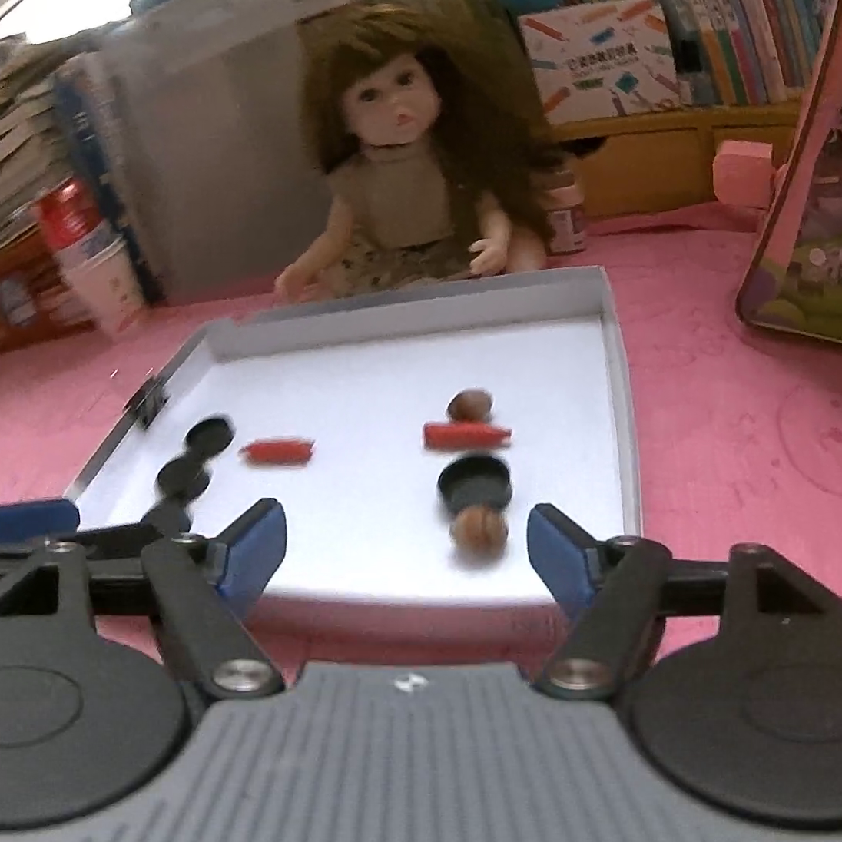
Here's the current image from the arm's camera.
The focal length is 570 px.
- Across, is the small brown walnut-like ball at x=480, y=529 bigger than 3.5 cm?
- no
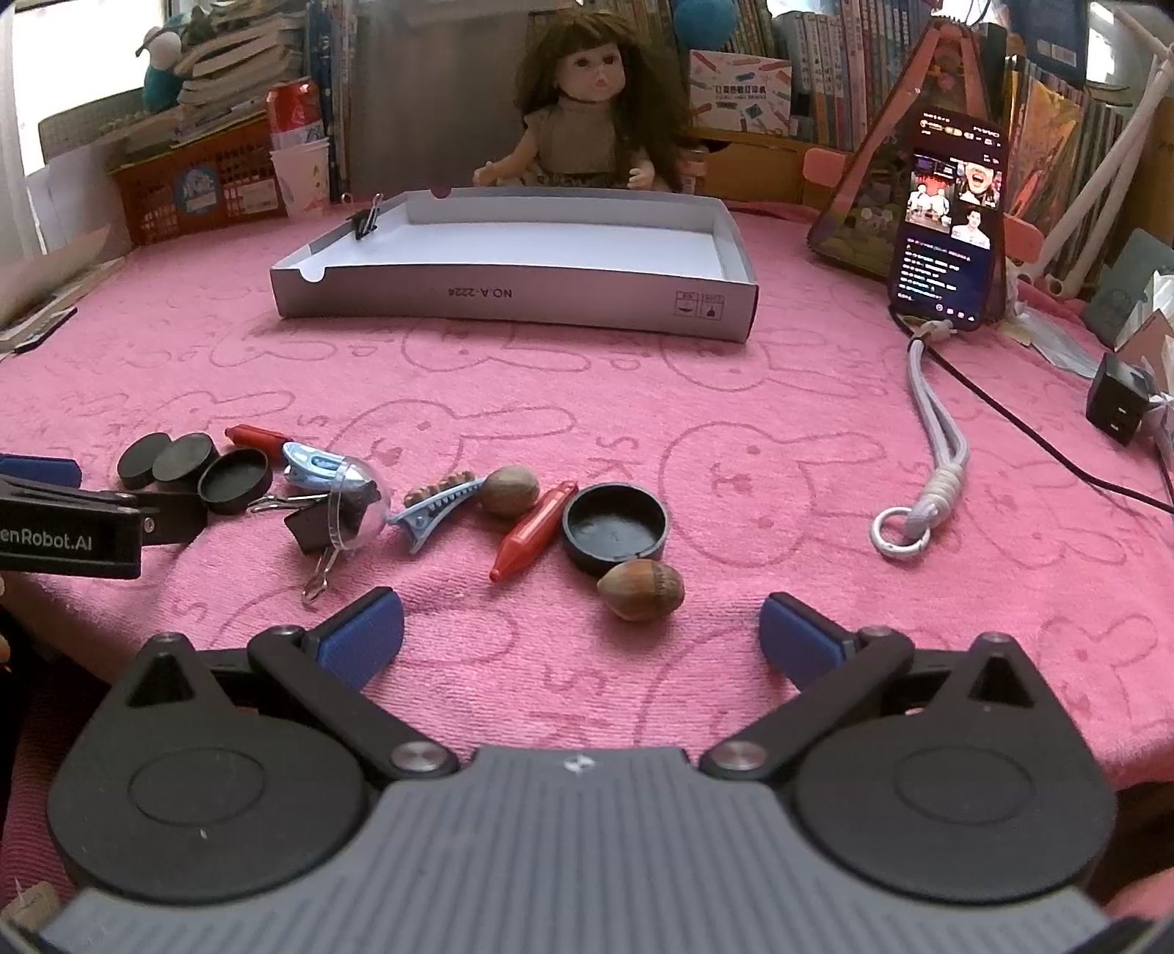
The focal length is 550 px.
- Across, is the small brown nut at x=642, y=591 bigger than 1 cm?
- yes
